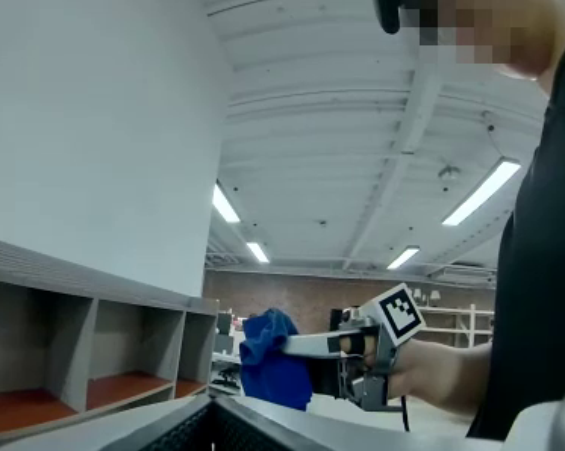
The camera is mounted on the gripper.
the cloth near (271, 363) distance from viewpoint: 0.24 m
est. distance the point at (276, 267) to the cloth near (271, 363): 4.78 m
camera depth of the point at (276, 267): 4.97 m
